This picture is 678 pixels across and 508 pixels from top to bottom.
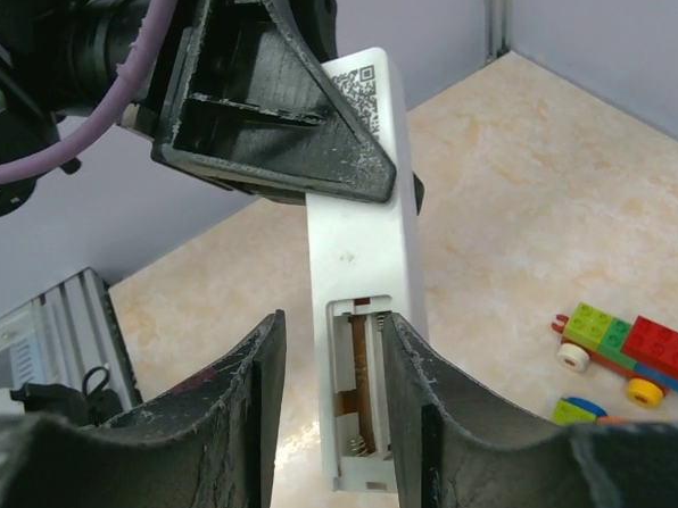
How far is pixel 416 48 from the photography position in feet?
2.457

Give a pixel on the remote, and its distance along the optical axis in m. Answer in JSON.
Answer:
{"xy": [365, 252], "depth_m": 0.163}

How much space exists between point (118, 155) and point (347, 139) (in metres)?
0.547

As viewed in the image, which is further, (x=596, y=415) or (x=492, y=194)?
(x=492, y=194)

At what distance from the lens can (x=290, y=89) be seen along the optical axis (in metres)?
0.175

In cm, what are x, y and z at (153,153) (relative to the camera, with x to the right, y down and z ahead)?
(-6.8, -3.7, 18.2)

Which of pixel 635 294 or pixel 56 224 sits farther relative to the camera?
pixel 56 224

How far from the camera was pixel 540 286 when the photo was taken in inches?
20.64

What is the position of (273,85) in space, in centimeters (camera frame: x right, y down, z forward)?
(-2.3, -6.1, 17.8)

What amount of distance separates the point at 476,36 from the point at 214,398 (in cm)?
83.9

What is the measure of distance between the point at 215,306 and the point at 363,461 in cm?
48.6

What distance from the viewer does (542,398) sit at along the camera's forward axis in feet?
1.502

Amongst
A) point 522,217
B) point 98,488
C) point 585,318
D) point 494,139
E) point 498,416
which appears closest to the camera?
point 98,488

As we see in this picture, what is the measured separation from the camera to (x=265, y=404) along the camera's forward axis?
4.11 inches

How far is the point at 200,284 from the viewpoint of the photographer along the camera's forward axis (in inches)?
25.24

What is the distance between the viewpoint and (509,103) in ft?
2.307

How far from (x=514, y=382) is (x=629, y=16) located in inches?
18.39

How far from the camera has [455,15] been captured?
74.6 cm
